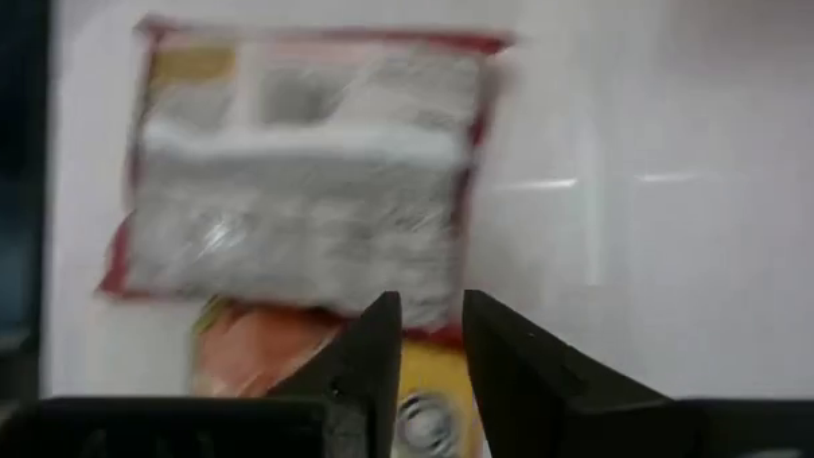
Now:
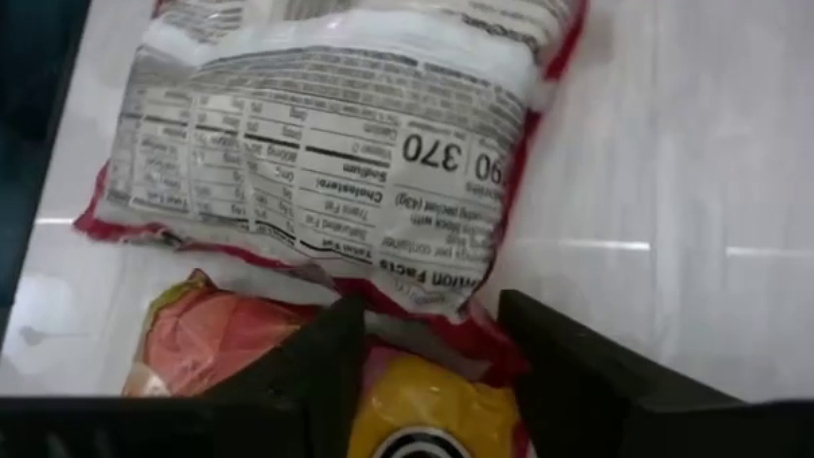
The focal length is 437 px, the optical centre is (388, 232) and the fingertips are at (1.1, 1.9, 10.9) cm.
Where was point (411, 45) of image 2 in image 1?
[379, 153]
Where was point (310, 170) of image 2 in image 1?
[319, 244]
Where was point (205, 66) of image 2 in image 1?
[209, 158]
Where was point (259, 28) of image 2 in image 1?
[251, 134]
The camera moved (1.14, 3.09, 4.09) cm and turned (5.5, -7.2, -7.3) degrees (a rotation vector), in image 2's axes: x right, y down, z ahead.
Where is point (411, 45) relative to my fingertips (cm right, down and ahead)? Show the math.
Same point in image 1: (379, 153)
Lens distortion: small
Corrected for the turn = (379, 153) rotated by (-5.5, 7.2, 7.3) degrees = (441, 198)
Parallax in y = 198 − 45 = 153 px
Pixels from centre = 198 − 232 = -34 px
Depth = (focal length × move down − pixels from centre × move ahead) ÷ parallax = (437 × 3.09 − (-34) × 4.09) ÷ 153 = (1350.33 − (-139.06)) ÷ 153 = 1489.39 ÷ 153 = 9.7 cm
Right of the camera = (x − centre x) × depth ÷ focal length = (411 − 388) × 9.7 ÷ 437 = 0.5 cm
Down from the camera = (y − centre y) × depth ÷ focal length = (45 − 232) × 9.7 ÷ 437 = -4.2 cm
Offset = (right, down, depth) − fingertips = (0.5, -4.2, 9.7) − (1.1, 1.9, 10.9) = (-0.6, -6.1, -1.2) cm
If I closed now, would that point be between the fingertips? no
